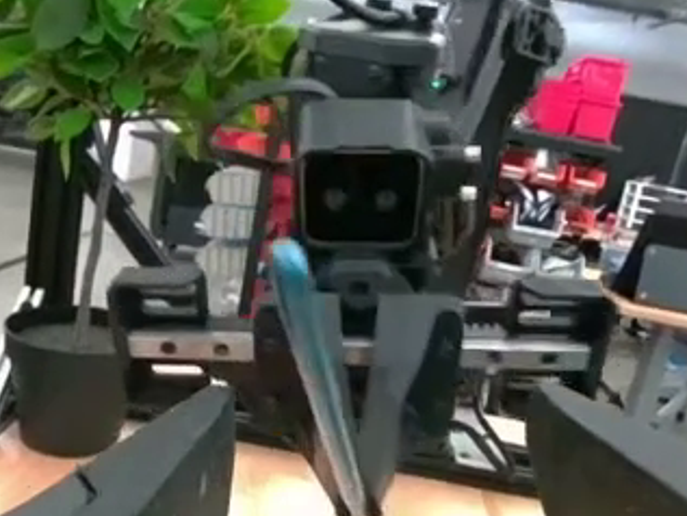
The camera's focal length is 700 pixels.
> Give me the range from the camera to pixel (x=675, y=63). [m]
4.889 m
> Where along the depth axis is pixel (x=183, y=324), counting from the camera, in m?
0.264 m
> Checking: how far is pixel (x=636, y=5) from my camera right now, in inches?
190.5 in
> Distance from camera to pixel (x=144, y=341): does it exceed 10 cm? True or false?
True
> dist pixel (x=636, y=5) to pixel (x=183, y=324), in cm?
527.7 cm
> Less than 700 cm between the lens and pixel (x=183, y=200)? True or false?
True
